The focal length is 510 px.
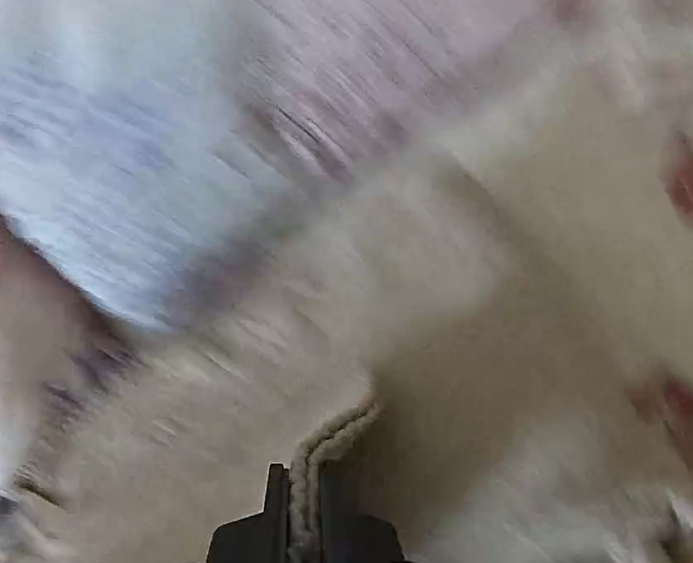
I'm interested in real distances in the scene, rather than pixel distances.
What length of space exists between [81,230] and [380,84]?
0.184 meters

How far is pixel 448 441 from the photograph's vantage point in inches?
5.81

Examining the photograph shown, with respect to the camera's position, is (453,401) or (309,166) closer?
(453,401)

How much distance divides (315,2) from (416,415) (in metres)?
0.184

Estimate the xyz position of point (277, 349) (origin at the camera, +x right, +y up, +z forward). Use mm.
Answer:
(-31, -31, 230)

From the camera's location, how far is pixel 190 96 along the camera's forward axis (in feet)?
0.752

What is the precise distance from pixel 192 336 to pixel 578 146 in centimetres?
21.8

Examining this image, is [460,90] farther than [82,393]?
No

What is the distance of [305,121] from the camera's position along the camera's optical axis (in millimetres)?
250

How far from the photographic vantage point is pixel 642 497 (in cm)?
9.8

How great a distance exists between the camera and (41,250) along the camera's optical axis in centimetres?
28.8

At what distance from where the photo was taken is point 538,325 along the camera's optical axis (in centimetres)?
15.7

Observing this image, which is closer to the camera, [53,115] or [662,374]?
[662,374]

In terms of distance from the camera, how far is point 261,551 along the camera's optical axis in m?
0.080

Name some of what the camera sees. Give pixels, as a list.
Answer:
- sweater (339, 434)

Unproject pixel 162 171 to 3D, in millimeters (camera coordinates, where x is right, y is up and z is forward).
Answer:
(-94, 59, 249)

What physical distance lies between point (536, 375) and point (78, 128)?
24.0cm

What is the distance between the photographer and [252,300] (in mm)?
270
